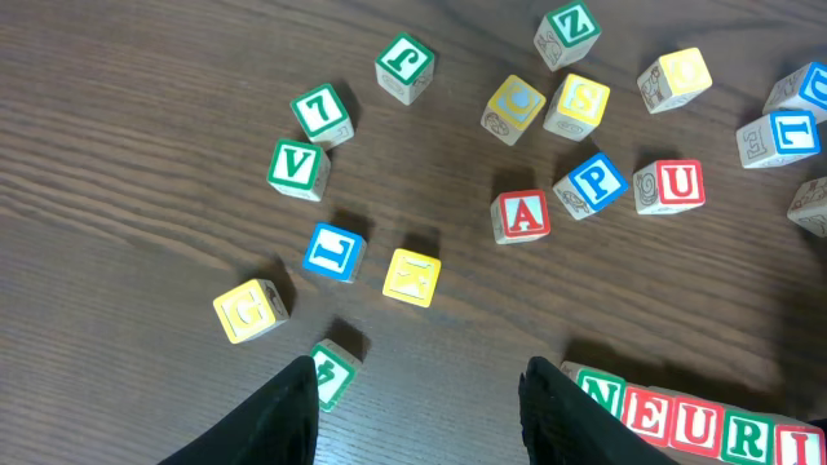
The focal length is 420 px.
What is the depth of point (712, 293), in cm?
29.0
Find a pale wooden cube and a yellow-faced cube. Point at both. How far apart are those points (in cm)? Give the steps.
Pale wooden cube: at (676, 79), depth ~ 28.2 cm
Yellow-faced cube: at (251, 310), depth ~ 25.4 cm
Gap in the image plane ~ 31.5 cm
Depth gap = 28.2 - 25.4 = 2.8 cm
Distance = sqrt(gap in the image plane**2 + depth gap**2) = sqrt(31.5**2 + 2.8**2) = 31.6 cm
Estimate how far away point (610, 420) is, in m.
0.066
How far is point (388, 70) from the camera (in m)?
0.280
